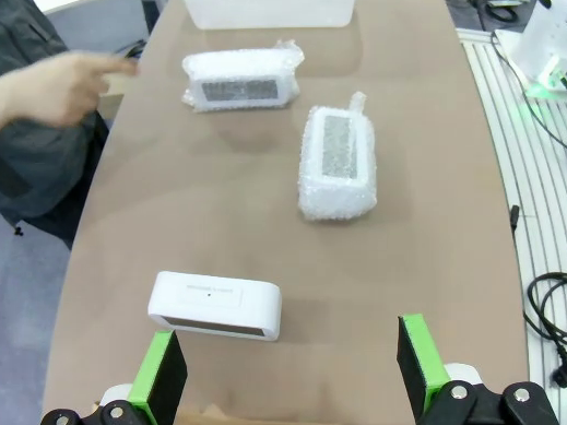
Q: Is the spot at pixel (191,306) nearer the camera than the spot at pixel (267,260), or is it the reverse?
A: I'd say the spot at pixel (191,306).
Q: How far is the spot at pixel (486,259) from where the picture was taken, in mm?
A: The spot at pixel (486,259) sits about 456 millimetres away.
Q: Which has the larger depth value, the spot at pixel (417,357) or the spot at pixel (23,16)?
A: My answer is the spot at pixel (23,16).
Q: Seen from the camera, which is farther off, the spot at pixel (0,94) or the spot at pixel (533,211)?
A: Farther: the spot at pixel (533,211)
